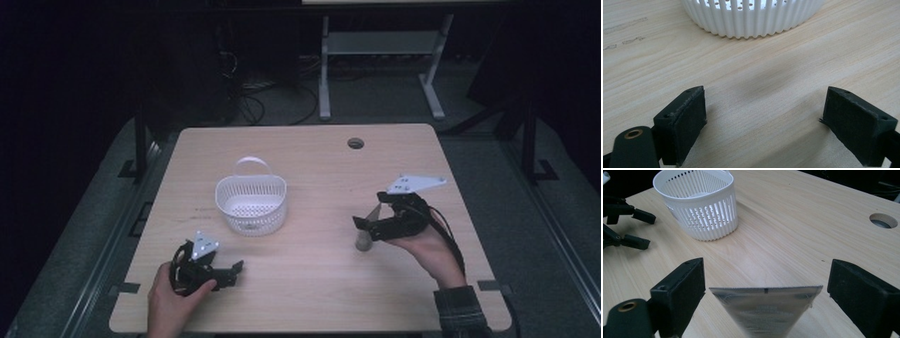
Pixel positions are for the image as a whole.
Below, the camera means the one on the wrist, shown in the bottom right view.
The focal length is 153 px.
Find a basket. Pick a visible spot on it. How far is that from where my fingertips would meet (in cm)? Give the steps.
Where the fingertips would meet: at (763, 262), depth: about 11.2 cm
Basket: at (697, 208), depth: about 24.1 cm
Ahead = object depth - fingertip depth = 24.1 - 11.2 = 12.9 cm
Right of the fingertips: about -9.4 cm
Down from the fingertips: about -7.8 cm
Distance = sqrt(ahead^2 + right^2 + down^2) = sqrt(12.9^2 + (-9.4)^2 + (-7.8)^2) = 17.8 cm
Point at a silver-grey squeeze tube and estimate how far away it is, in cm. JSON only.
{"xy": [768, 313], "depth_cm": 9.7}
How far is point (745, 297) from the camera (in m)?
0.085
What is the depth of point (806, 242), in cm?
29.1
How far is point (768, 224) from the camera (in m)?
0.331
